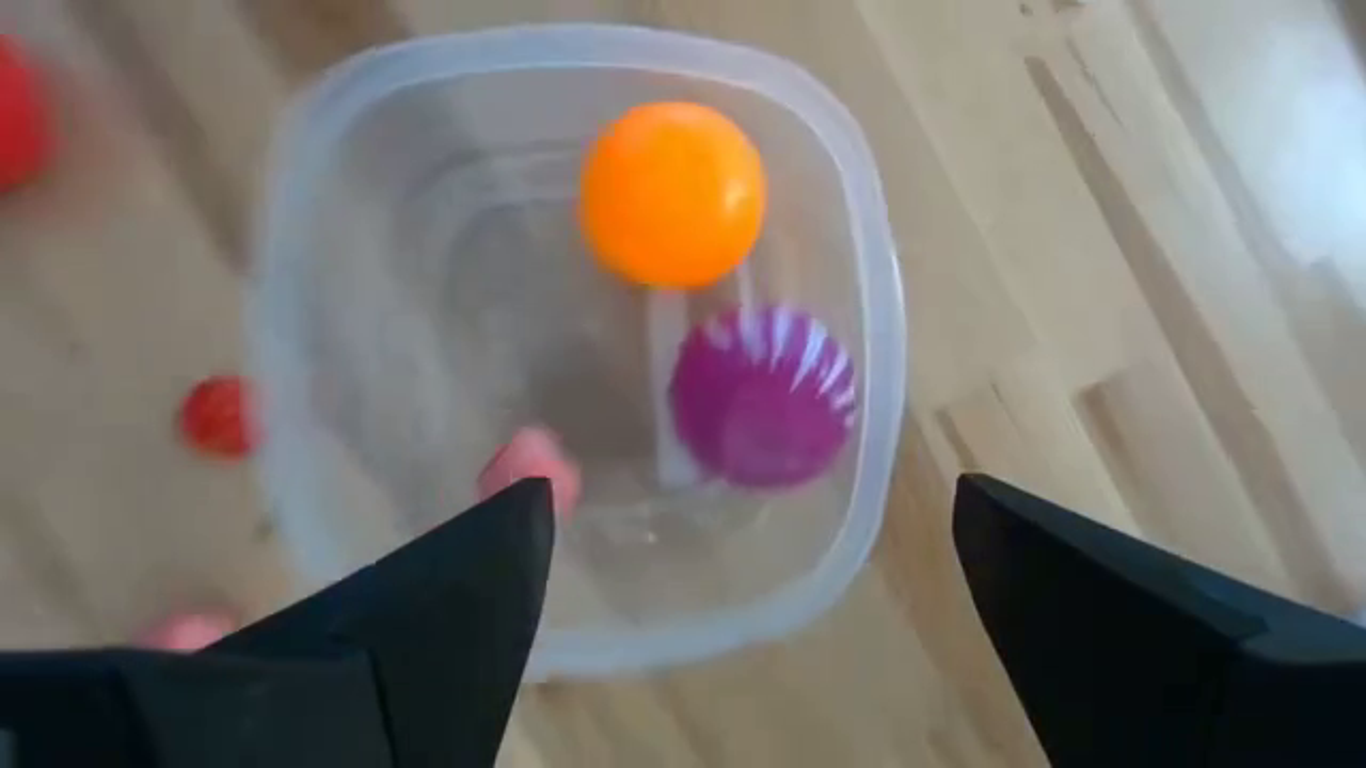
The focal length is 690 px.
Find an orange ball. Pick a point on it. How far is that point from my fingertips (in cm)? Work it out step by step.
Where the fingertips would meet: at (762, 507), depth: about 10.9 cm
Orange ball: at (673, 193), depth: about 18.0 cm
Ahead = object depth - fingertip depth = 18.0 - 10.9 = 7.1 cm
Right of the fingertips: about -1.6 cm
Down from the fingertips: about -7.0 cm
Distance = sqrt(ahead^2 + right^2 + down^2) = sqrt(7.1^2 + (-1.6)^2 + (-7.0)^2) = 10.1 cm
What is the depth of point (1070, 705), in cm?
7.8
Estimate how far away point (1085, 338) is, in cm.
24.4
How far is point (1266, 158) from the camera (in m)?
0.248
